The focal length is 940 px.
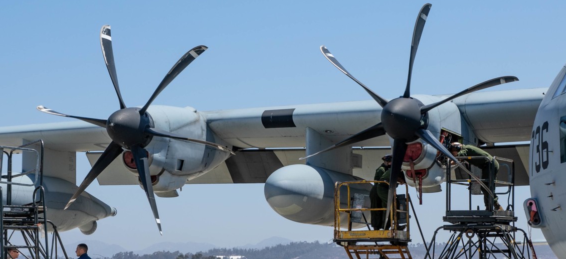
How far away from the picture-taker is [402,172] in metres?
18.6

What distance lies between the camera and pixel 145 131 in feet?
61.2

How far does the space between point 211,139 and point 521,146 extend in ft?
23.4

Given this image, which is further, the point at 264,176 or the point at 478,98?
the point at 264,176

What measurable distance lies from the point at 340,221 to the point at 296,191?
1.08 meters

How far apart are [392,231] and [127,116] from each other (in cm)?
566

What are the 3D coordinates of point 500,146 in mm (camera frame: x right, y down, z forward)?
(5054, 403, 21574)

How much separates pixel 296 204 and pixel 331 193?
1.13 metres

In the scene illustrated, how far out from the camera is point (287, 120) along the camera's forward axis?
800 inches

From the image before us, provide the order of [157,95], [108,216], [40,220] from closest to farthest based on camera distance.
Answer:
[40,220]
[157,95]
[108,216]

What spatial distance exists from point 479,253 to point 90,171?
319 inches

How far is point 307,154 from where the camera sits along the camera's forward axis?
65.9 feet

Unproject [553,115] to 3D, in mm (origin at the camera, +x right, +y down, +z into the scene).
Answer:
(3269, -167, 11183)

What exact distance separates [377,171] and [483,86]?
9.60 feet

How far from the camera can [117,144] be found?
18.9 meters

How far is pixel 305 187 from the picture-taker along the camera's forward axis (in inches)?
741

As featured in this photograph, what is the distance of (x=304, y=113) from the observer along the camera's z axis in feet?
65.9

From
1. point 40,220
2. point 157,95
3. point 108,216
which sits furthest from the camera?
point 108,216

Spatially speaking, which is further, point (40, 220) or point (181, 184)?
point (181, 184)

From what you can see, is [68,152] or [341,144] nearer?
[341,144]

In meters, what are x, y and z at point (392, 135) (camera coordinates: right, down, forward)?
(1.99, 0.11, 16.97)

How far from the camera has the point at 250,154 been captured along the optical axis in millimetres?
24345

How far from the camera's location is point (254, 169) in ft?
81.0
